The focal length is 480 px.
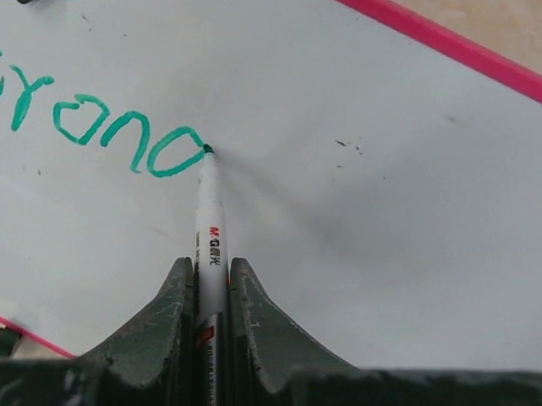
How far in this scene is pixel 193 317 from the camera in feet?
0.301

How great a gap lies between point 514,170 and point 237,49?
9.7cm

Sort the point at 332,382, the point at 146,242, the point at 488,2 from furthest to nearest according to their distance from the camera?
the point at 488,2, the point at 146,242, the point at 332,382

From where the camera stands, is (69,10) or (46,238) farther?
(46,238)

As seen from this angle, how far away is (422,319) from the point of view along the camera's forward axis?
197 mm

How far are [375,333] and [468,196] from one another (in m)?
0.077

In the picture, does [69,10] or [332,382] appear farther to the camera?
[69,10]

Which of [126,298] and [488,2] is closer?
[126,298]

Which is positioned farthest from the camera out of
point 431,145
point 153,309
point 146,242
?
point 146,242

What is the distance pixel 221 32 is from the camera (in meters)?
0.154

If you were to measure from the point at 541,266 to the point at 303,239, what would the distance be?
8.3 cm

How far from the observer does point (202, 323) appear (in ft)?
0.292

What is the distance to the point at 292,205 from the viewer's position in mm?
183

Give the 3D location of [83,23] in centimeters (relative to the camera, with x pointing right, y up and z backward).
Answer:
(-6.8, 6.5, -16.4)

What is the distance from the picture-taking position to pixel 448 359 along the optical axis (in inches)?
8.03

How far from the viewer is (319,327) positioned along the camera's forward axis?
0.708 feet

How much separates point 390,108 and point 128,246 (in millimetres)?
139

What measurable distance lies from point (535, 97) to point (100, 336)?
25.4 cm

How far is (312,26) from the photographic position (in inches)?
5.73

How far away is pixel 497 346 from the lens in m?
0.190

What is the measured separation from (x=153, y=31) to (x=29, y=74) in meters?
0.063

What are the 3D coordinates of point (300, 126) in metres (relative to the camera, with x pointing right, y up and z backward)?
(0.010, 0.026, -0.165)

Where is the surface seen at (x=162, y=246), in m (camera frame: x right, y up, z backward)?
(-0.051, -0.021, -0.219)
